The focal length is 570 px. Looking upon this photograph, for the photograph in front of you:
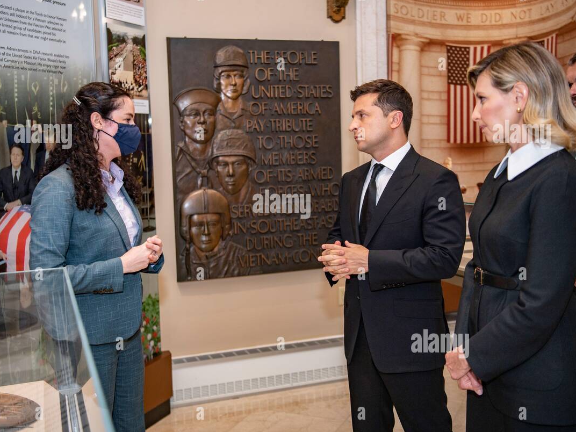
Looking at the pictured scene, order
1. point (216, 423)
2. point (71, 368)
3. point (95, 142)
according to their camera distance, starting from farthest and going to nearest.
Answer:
point (216, 423) → point (95, 142) → point (71, 368)

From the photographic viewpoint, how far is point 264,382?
14.9 feet

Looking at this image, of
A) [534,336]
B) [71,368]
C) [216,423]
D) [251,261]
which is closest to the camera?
[71,368]

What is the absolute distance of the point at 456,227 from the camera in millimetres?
2416

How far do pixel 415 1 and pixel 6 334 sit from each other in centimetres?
475

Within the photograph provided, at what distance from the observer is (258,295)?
4865 mm

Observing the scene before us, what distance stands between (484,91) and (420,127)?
12.0 ft

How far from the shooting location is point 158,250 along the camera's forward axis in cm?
237

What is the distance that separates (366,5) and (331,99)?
0.85 metres

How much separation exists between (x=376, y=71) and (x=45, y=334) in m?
3.99

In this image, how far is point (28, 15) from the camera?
125 inches

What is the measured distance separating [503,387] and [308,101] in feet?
11.3

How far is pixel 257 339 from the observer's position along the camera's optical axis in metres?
4.86

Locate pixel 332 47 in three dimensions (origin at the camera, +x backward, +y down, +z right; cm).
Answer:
(-487, -144, 38)

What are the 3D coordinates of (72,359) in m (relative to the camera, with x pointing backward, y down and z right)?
(-1.39, 0.36, -0.53)

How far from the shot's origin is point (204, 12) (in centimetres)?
454

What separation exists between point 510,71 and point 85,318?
179cm

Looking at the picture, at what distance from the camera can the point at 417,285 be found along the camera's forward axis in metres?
2.50

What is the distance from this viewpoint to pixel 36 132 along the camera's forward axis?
325 cm

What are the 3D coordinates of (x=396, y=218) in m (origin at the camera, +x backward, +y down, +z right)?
(-2.48, 0.01, 0.47)

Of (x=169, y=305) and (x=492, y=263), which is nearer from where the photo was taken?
(x=492, y=263)

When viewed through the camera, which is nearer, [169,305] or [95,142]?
[95,142]

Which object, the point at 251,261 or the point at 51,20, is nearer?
the point at 51,20
